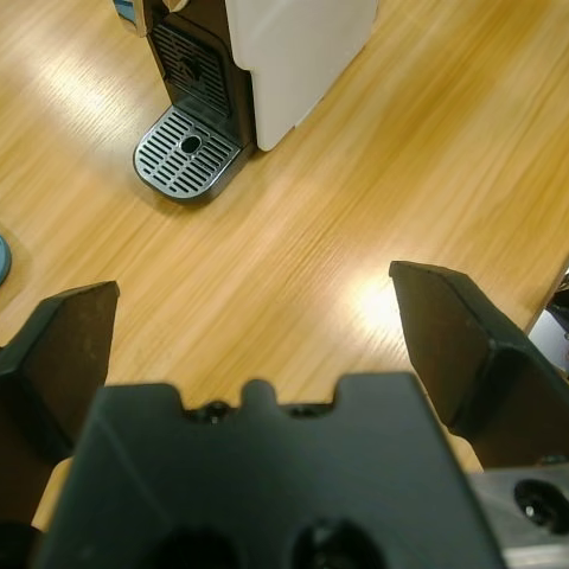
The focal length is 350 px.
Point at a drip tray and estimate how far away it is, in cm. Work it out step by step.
Location: (185, 160)
Opposite edges: (147, 134), (223, 185)
Apparent size = √((223 − 147)² + (185 − 134)²) = 92 px
True size ≈ 8.6 cm
Depth = focal length × true size / apparent size = 350 × 8.6 / 92 = 32.7 cm
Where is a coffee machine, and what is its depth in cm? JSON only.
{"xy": [245, 65], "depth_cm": 23.1}
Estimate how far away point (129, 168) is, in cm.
34.6
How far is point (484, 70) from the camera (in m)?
0.35
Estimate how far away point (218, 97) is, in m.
0.27
